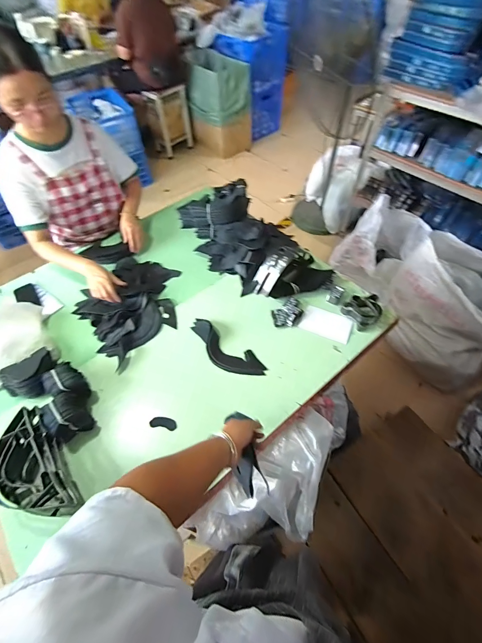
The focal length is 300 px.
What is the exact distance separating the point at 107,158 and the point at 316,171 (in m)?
1.63

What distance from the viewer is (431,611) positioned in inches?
42.27

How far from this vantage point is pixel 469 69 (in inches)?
48.26

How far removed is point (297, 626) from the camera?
23.1 centimetres

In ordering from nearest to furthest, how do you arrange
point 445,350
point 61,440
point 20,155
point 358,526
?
point 61,440 → point 20,155 → point 358,526 → point 445,350

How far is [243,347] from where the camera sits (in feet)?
3.10

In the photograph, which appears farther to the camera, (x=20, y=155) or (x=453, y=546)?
(x=453, y=546)

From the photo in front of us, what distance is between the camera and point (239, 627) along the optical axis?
191 millimetres

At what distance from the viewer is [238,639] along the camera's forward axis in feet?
0.59

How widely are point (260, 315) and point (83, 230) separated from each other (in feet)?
2.59

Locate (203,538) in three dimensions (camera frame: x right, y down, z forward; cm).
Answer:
(-9.0, 52.0, 72.4)

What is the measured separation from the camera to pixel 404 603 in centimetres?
111.5

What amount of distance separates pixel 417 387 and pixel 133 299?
1.41m

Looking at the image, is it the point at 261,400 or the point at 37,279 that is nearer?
the point at 261,400

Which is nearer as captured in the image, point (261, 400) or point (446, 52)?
point (261, 400)

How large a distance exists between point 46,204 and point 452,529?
75.84 inches

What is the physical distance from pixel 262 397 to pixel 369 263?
3.806ft

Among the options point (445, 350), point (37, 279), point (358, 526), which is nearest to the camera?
point (37, 279)

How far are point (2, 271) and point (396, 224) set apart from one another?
104.80 inches

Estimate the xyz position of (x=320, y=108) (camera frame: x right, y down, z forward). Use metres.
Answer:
(0.495, -1.320, 1.875)

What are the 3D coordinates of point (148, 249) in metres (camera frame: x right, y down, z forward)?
(-0.375, -0.291, 1.226)

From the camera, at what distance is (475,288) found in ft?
4.45

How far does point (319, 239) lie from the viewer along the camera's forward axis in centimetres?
229.6
